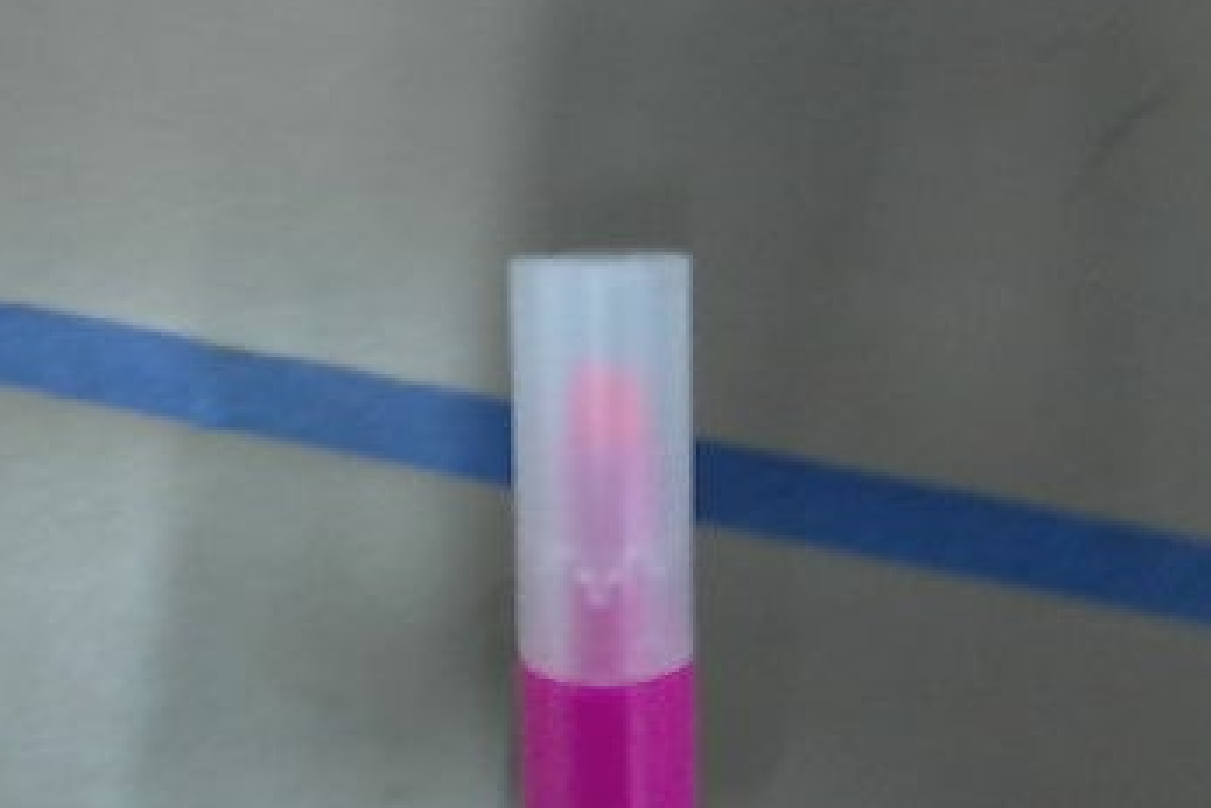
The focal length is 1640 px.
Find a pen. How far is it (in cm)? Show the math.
Location: (596, 320)
Edge pixels: (528, 748), (692, 745)
Size in the image = √((692 - 528)² + (748 - 745)²) = 164 px
True size ≈ 1.4 cm
Depth = focal length × true size / size in the image = 1640 × 1.4 / 164 = 14.0 cm
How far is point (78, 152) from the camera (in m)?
0.192
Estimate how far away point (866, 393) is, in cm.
19.5
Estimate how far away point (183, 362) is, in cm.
19.5
